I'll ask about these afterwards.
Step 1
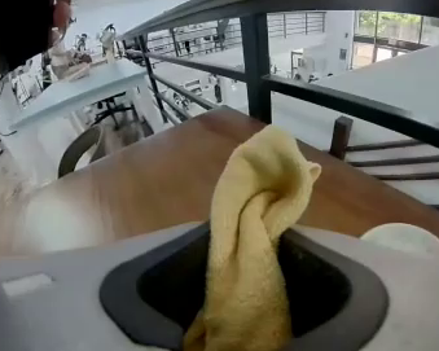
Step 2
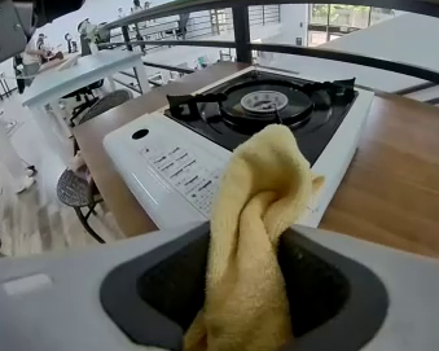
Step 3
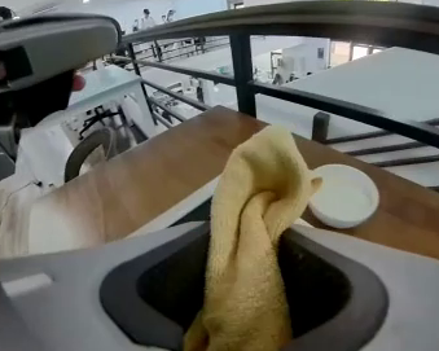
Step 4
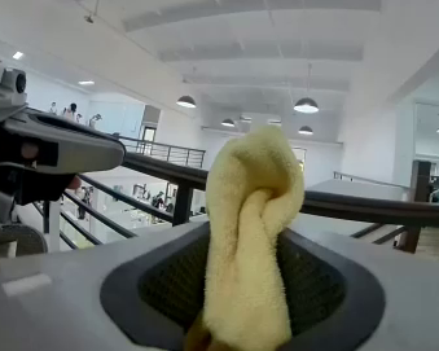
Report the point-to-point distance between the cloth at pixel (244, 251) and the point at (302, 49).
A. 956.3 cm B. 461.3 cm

B. 461.3 cm

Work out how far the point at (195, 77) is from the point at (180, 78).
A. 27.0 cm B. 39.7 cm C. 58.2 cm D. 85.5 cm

C. 58.2 cm

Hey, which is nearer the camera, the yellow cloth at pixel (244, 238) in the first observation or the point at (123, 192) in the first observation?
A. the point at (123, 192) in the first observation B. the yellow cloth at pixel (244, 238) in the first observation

B. the yellow cloth at pixel (244, 238) in the first observation

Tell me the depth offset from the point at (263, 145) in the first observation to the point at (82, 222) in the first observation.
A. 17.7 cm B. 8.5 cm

A. 17.7 cm

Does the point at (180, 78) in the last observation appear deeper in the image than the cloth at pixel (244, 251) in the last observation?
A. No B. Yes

B. Yes

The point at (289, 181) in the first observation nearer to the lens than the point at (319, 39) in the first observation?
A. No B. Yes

B. Yes

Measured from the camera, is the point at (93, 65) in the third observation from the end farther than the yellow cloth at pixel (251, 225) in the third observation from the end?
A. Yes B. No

A. Yes

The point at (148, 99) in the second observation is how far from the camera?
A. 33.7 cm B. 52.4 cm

B. 52.4 cm

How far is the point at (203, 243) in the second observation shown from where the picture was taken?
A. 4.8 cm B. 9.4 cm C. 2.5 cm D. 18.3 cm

B. 9.4 cm

